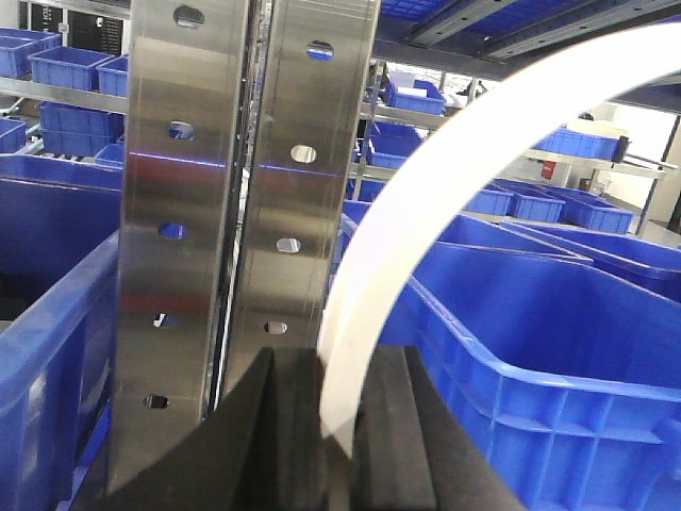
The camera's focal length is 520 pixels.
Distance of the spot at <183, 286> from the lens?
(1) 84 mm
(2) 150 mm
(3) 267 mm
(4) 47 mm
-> 3
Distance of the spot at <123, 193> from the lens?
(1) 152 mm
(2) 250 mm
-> 2
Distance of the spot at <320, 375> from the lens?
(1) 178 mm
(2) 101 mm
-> 2
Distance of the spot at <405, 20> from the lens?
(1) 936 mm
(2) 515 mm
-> 1
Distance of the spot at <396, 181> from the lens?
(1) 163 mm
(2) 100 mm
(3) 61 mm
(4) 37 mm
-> 2
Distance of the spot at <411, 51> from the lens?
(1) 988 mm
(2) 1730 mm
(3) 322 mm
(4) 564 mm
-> 1
